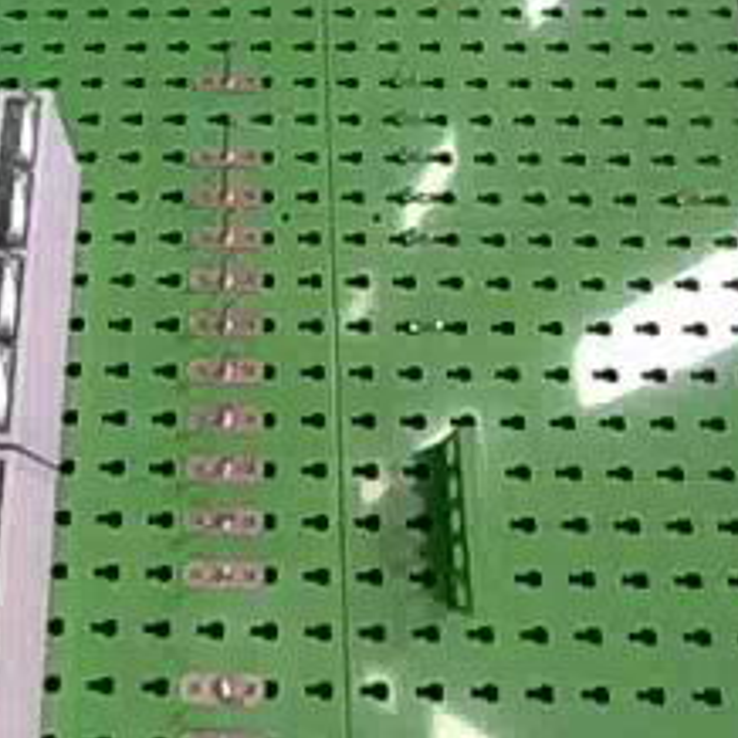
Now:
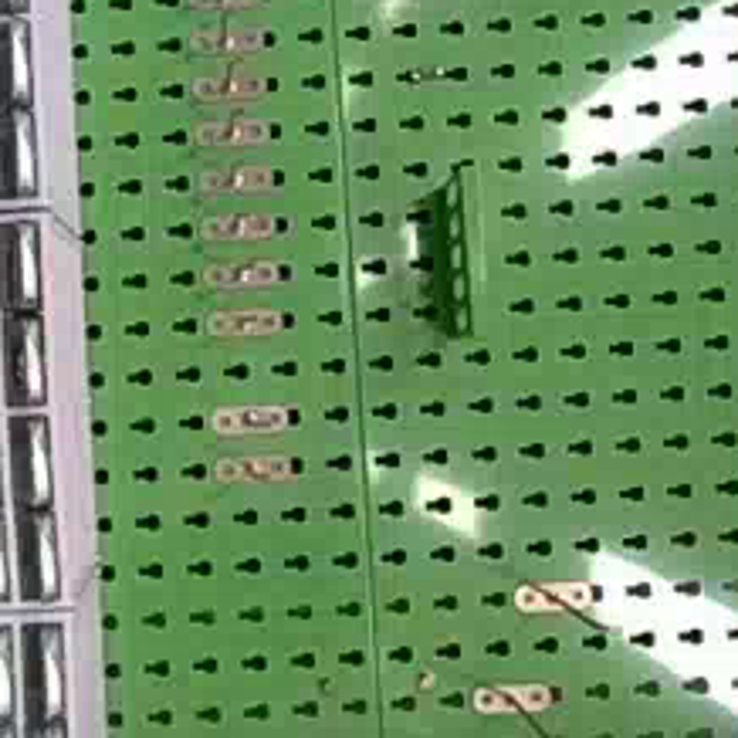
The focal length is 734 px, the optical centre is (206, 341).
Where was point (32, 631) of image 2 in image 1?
out of view
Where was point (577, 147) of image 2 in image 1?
[582, 409]
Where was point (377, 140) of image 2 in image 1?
[374, 388]
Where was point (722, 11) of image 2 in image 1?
[722, 284]
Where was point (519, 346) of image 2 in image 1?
[527, 625]
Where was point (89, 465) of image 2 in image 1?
[35, 731]
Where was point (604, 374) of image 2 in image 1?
[625, 666]
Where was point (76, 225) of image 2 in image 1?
[52, 455]
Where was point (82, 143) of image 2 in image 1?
[71, 370]
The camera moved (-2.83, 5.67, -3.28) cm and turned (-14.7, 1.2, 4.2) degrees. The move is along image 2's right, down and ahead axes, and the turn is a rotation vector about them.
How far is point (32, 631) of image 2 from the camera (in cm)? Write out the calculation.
Same point in image 1: out of view, so can't triangulate
Depth: about 60.4 cm
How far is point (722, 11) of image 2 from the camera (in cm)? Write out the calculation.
Same point in image 1: (722, 284)
Lens distortion: too large to triangulate
Depth: about 76.5 cm
